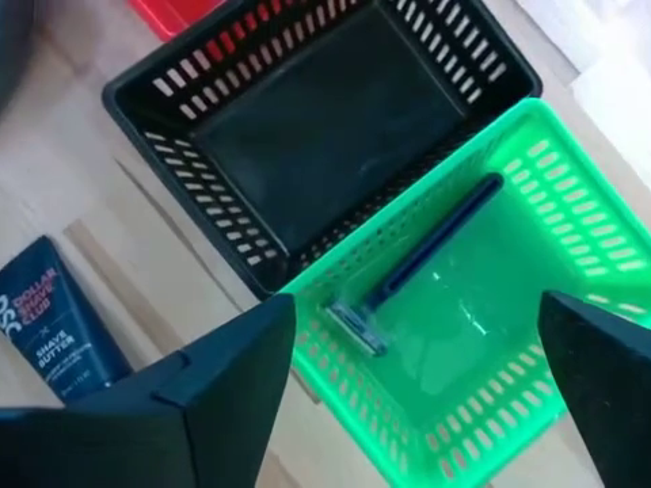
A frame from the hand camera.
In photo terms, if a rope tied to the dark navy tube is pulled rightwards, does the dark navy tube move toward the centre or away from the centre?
toward the centre

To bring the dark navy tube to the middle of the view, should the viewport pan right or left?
left

